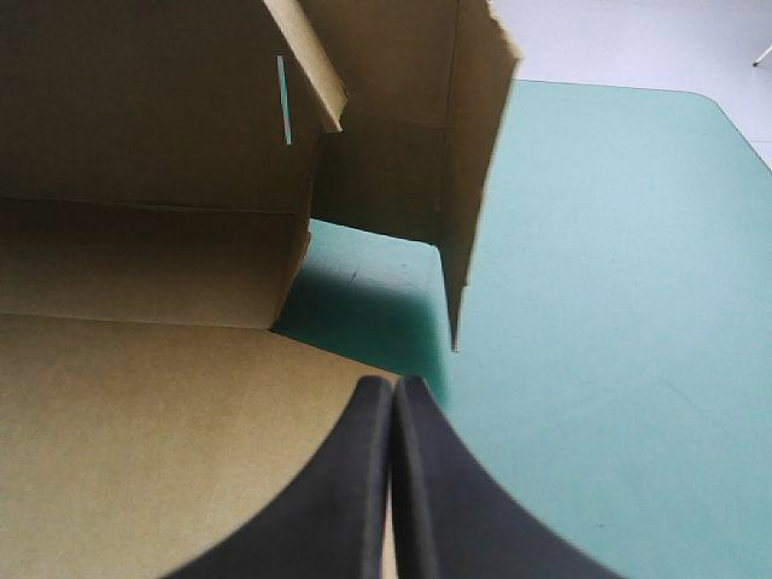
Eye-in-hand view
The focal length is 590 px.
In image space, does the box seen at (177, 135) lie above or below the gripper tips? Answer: Above.
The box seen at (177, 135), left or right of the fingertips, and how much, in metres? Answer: 0.133 metres to the left.
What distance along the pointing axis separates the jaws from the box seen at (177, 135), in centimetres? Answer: 27.8 centimetres.
